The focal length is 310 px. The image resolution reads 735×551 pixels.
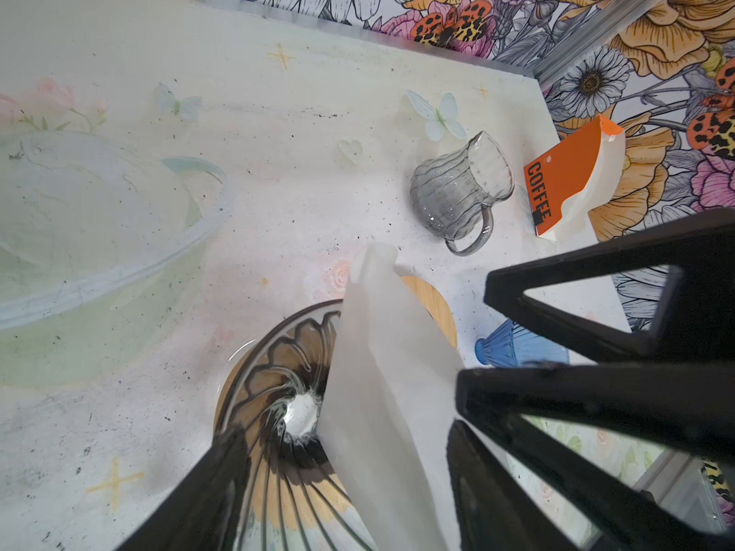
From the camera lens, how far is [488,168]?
365 millimetres

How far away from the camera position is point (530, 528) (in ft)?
0.20

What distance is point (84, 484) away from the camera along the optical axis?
21.0cm

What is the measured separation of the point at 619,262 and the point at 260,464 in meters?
0.18

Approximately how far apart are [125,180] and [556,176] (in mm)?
577

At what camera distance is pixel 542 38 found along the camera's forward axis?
63.2cm

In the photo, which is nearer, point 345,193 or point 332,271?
point 332,271

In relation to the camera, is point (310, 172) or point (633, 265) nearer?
point (633, 265)

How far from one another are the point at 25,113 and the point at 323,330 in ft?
1.03

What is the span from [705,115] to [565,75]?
25.9 centimetres

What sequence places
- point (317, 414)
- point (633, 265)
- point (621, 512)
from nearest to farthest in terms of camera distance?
point (621, 512) → point (633, 265) → point (317, 414)

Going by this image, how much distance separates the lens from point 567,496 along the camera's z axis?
0.278ft

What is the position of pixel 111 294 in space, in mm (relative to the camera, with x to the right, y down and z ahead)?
(-207, 14, 239)

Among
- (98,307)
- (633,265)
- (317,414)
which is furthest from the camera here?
(98,307)

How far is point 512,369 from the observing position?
0.09 metres

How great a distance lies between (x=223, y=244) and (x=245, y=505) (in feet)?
0.69

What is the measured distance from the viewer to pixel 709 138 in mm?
549

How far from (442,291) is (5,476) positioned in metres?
0.41

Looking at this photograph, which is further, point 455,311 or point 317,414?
point 455,311

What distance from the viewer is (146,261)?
256 mm

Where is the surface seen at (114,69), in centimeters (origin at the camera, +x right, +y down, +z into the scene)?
(-24.2, -18.4, 27.5)

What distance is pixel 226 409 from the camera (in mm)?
108

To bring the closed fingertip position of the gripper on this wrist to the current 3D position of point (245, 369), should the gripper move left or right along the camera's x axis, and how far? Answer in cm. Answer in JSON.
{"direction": "left", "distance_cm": 3.9}

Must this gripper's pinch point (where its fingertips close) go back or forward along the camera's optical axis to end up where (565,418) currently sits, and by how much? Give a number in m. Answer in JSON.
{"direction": "back", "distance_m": 0.018}

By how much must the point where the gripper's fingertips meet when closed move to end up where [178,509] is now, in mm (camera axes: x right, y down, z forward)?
(-32, -3, -32)

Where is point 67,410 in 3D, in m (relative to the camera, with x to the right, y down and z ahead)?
(-0.216, 0.091, 0.213)

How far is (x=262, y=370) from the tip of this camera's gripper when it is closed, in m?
0.05
